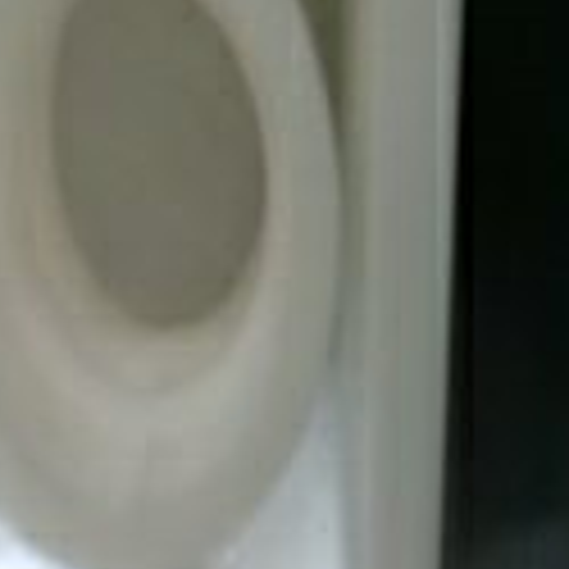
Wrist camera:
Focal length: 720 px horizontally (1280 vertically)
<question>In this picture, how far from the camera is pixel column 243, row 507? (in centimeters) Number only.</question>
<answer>6.3</answer>
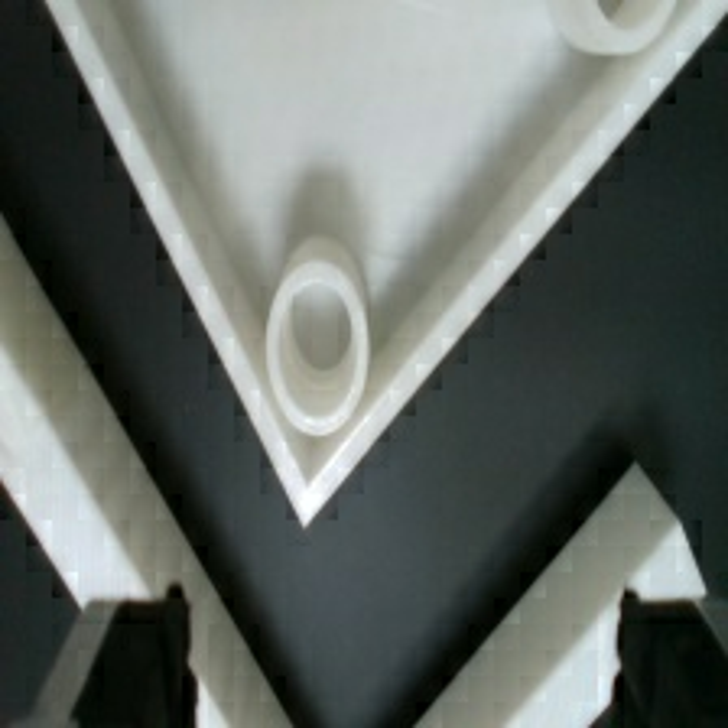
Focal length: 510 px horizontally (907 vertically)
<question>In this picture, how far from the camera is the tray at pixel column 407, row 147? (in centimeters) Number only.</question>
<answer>17.7</answer>
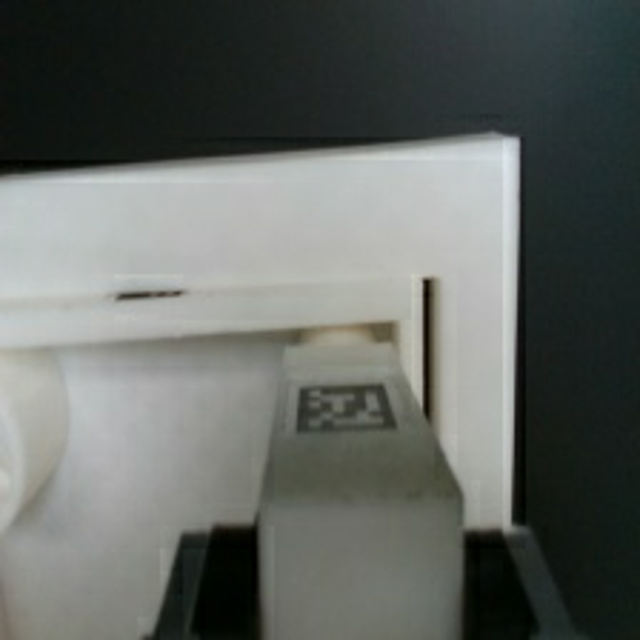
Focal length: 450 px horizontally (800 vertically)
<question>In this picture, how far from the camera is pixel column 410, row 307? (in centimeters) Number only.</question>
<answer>13.0</answer>
